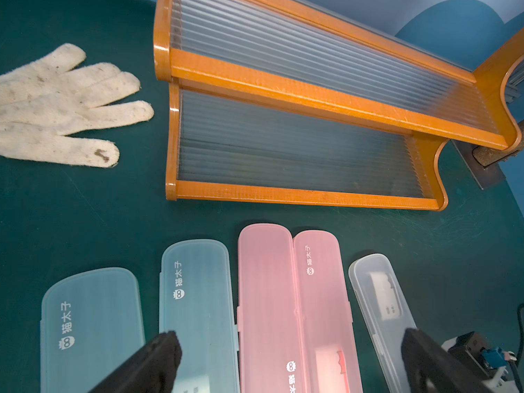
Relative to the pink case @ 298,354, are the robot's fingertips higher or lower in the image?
Higher
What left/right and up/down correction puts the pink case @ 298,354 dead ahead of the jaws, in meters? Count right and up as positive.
+0.009, -0.187
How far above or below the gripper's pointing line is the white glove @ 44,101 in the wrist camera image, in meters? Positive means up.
+0.063
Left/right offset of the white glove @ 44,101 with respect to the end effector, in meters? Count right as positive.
-0.289
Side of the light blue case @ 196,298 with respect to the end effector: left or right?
left
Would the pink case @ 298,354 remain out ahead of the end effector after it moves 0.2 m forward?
No
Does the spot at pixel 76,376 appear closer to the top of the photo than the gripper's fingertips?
No
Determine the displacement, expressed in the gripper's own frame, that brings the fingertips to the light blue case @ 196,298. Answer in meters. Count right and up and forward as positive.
-0.103, -0.115, +0.120
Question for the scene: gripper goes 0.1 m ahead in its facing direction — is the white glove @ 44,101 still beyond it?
Yes
